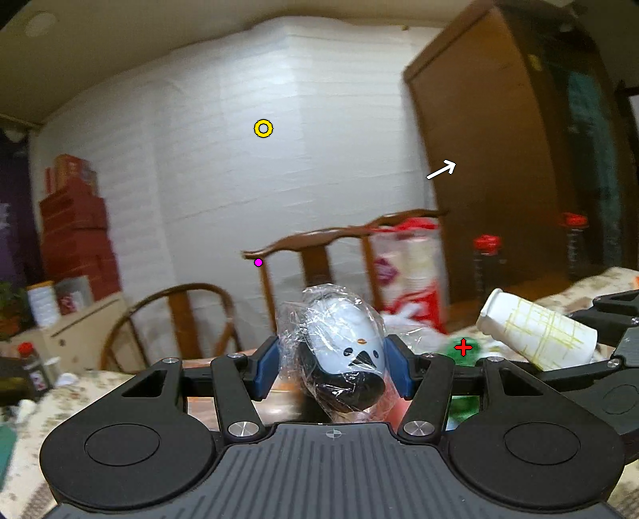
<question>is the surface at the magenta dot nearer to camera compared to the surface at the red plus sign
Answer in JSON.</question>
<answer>{"result": false}</answer>
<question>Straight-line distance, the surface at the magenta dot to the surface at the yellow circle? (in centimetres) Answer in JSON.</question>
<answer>{"result_cm": 71}</answer>
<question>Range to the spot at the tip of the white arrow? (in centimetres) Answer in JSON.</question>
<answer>{"result_cm": 134}</answer>
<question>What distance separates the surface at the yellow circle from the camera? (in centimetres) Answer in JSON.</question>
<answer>{"result_cm": 131}</answer>
